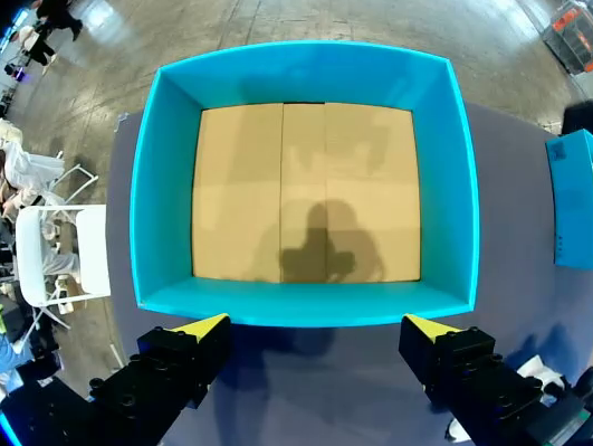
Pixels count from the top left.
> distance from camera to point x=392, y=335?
0.327 metres.
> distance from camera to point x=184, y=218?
0.334 metres.
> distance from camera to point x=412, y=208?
0.328 metres.
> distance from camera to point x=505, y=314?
0.306 metres.
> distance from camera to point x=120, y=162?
0.377 metres.
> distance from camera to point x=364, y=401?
0.326 metres.
